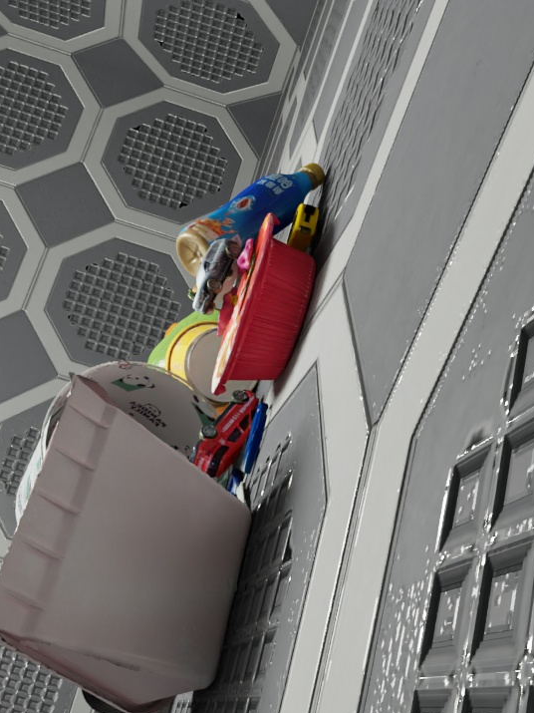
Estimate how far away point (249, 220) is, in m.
1.016
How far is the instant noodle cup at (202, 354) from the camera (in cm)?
117.5
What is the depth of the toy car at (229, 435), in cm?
101.0
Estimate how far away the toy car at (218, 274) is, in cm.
93.2
